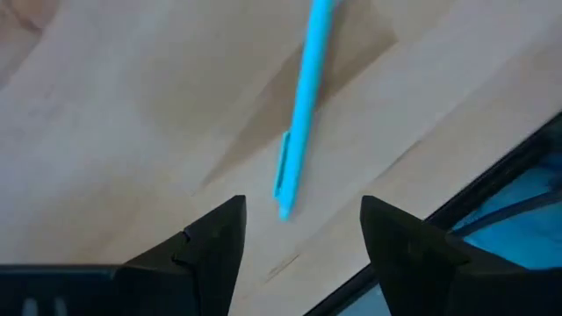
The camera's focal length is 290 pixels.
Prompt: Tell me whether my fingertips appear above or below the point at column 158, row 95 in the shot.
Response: below

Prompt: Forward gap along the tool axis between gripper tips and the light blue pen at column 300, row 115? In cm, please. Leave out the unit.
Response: 4.5

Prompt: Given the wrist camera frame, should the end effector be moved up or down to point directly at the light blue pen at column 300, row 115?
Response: up

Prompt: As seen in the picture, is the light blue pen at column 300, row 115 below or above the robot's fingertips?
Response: above

